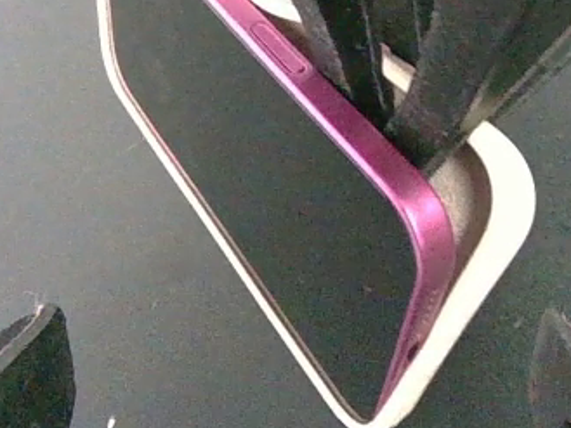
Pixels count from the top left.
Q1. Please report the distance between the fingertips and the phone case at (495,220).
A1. 3.9cm.

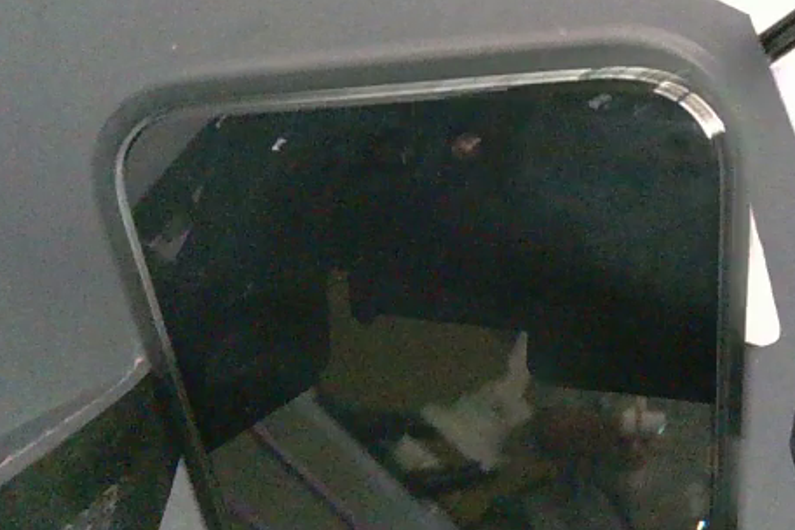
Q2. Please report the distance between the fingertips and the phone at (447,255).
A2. 2.5cm.

